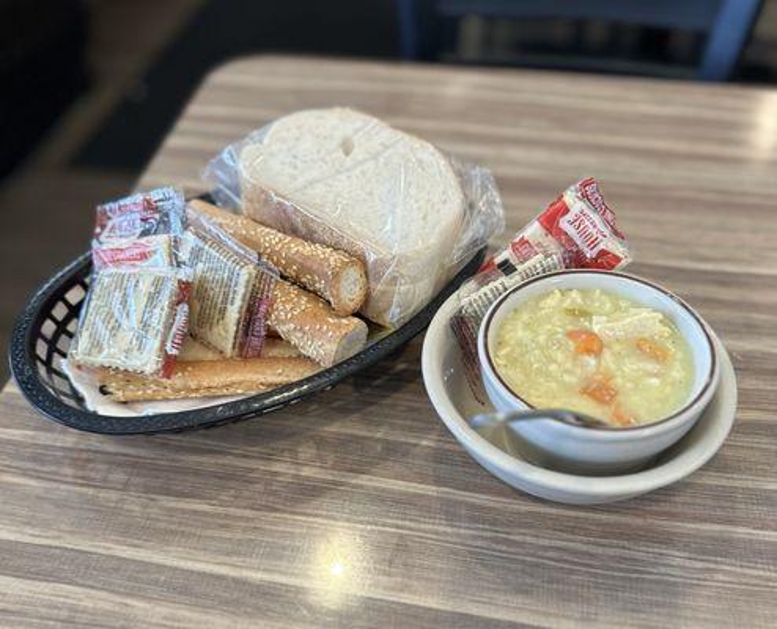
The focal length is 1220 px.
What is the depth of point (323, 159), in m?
0.68
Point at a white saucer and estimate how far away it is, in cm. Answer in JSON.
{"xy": [548, 480], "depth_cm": 51.6}
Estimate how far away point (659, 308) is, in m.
0.56
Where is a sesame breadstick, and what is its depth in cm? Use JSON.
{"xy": [206, 379], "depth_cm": 57.3}
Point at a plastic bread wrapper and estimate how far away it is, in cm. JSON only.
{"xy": [382, 261], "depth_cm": 60.4}
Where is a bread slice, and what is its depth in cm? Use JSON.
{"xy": [359, 200], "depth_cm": 64.5}
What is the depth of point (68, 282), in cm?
62.3
